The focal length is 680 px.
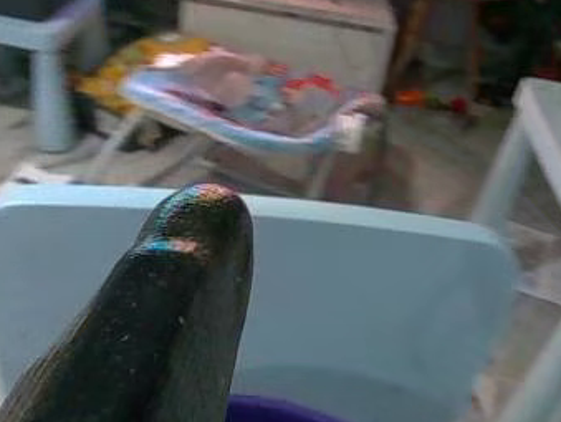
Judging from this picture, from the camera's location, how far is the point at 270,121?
1470 mm

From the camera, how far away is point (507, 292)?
0.488 metres

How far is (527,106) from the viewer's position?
1092mm

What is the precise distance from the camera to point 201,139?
5.396 feet

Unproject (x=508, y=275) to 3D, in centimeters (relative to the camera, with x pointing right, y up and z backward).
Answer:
(16.7, -4.7, -48.3)

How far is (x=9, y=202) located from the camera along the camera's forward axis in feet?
1.461

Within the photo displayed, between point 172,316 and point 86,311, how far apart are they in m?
0.011

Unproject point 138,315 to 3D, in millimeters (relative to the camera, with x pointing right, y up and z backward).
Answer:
(-14, -10, -69)

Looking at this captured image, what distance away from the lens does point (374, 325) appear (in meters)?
0.492

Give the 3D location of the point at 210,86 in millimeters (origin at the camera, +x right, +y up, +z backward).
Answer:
(-140, 257, -1398)

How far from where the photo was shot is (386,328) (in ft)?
1.623

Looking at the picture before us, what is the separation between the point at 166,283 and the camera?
7.3 centimetres

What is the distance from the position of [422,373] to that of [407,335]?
1.56 inches

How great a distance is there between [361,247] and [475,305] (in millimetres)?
104

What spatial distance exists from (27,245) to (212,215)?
1.288ft

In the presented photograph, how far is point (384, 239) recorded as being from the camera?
1.512 ft
